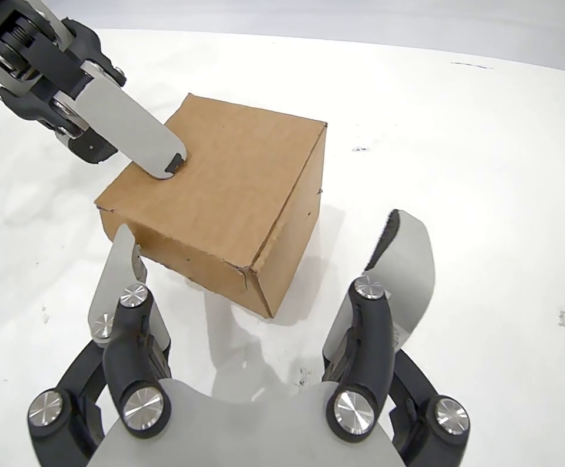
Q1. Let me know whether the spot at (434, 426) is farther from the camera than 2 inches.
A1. yep

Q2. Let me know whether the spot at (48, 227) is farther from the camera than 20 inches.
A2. nope

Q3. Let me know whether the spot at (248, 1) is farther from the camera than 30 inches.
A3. yep

